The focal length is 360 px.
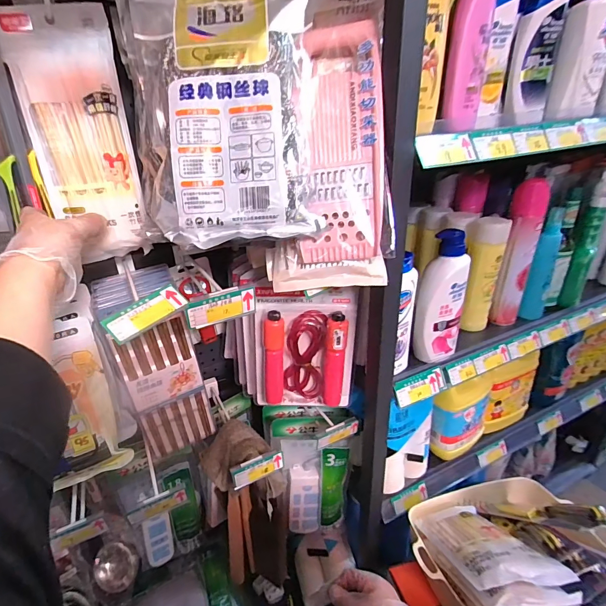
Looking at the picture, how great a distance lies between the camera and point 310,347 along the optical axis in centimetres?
58.4

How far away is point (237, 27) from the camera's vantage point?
0.343m

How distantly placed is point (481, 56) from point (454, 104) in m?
0.056

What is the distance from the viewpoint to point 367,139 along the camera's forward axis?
1.400ft

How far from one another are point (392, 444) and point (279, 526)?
1.115 ft

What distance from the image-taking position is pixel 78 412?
1.438 feet

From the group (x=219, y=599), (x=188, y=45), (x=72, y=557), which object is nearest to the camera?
(x=188, y=45)

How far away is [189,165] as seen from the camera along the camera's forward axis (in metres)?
0.341

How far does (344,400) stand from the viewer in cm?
62.6

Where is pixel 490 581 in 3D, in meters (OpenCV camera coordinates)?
(0.247, 0.374, 0.476)

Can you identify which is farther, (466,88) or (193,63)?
(466,88)

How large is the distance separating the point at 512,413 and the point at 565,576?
0.435 m

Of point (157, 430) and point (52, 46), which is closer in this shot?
point (52, 46)

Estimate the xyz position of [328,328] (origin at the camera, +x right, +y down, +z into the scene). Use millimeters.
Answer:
(37, 44, 560)

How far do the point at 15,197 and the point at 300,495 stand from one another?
2.385ft

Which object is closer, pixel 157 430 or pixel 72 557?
pixel 157 430

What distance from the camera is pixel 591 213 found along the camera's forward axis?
774mm

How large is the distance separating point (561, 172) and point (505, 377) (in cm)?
46.7

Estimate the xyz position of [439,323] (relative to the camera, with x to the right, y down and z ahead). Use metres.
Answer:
(0.220, 0.039, 0.613)

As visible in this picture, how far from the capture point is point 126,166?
1.488 feet

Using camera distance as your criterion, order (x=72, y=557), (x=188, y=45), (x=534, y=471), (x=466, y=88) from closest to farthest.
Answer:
1. (x=188, y=45)
2. (x=466, y=88)
3. (x=72, y=557)
4. (x=534, y=471)

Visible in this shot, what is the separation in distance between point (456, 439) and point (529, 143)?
0.557 metres

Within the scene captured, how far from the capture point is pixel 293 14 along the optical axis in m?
0.355
